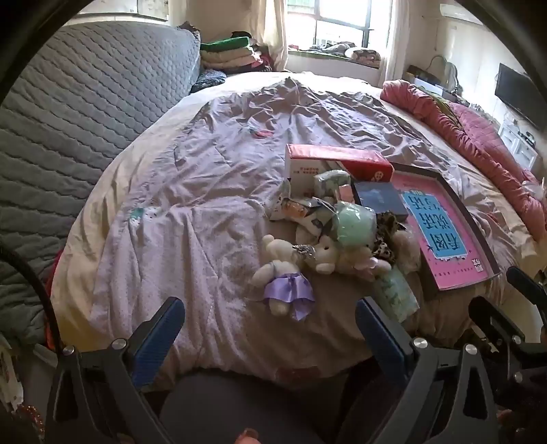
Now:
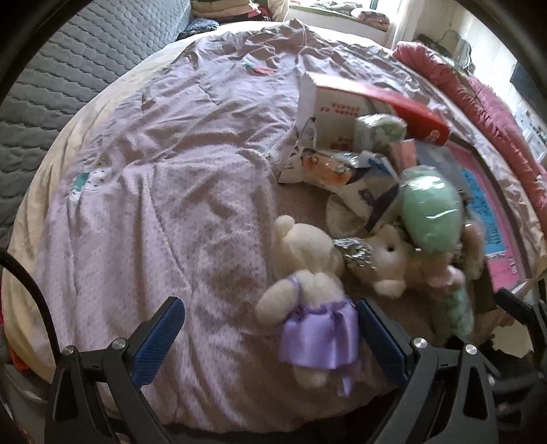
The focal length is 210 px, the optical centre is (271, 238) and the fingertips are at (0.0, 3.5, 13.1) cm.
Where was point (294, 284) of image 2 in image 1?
[271, 265]
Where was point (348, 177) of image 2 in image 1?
[305, 212]
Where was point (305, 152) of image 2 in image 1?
[284, 200]
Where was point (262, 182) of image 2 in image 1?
[259, 220]
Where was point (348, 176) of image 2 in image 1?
[305, 212]
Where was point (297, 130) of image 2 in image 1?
[283, 185]
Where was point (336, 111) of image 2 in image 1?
[303, 172]
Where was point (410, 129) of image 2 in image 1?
[358, 175]
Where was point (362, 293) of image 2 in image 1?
[311, 273]
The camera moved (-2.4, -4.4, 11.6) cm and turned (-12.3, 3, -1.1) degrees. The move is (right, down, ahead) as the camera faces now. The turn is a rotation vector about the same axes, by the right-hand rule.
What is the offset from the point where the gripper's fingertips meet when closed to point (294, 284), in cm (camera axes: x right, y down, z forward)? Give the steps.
Same point in image 1: (271, 265)
Lens distortion: small
With the camera's turn undone = (271, 265) rotated by (12.3, -3, 1.1) degrees = (260, 220)
Shift in y = 220 - 284 = -64 px
Pixels from centre = 220 - 238 = -18 px
Depth = (focal length × move down - pixels from centre × move ahead) / shift = (210 × (-4.4) - (-18) × 11.6) / (-64) = (-924 - (-208.8)) / (-64) = -715.2 / (-64) = 11.2 cm
Right of the camera = (x - centre x) × depth / focal length = (294 - 271) × 11.2 / 210 = 1.2 cm
Down from the camera = (y - centre y) × depth / focal length = (284 - 238) × 11.2 / 210 = 2.5 cm
Offset = (right, down, depth) - fingertips = (1.2, 2.5, 11.2) - (0.0, 3.5, 13.1) = (1.2, -1.0, -1.9) cm
If I closed now, would that point be between the fingertips? maybe
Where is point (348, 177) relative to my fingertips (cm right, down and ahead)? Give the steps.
Same point in image 1: (305, 212)
Lens distortion: too large to triangulate
Depth ≈ 14.1 cm
Right of the camera ≈ 5.6 cm
Down from the camera ≈ -4.5 cm
Offset = (right, down, depth) - fingertips = (5.6, -4.5, 14.1) - (0.0, 3.5, 13.1) = (5.6, -8.0, 1.0) cm
If I closed now, would that point be between the fingertips? no
